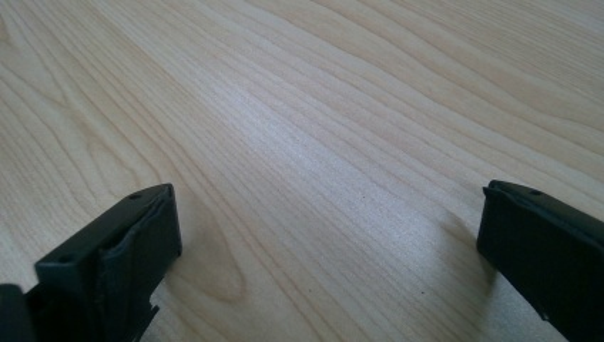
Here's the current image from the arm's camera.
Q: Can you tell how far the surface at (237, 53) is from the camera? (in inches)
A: 5.3 in.
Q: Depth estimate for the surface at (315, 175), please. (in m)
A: 0.108 m.
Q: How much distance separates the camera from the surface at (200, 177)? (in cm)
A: 10.8 cm.
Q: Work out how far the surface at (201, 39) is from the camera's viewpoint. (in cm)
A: 13.8 cm.
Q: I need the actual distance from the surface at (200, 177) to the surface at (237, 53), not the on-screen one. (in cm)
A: 6.0 cm.
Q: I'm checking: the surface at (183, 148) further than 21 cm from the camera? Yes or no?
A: No.
